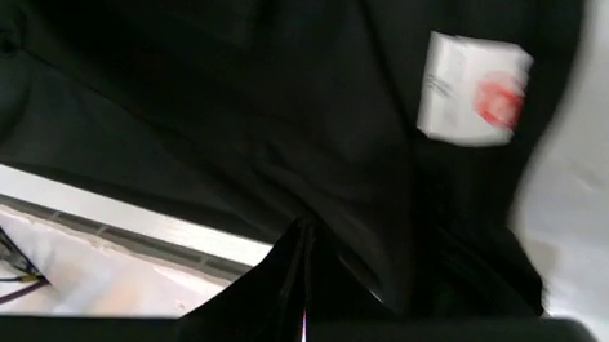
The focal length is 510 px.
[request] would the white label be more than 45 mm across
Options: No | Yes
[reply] No
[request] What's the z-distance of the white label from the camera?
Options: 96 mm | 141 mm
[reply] 141 mm
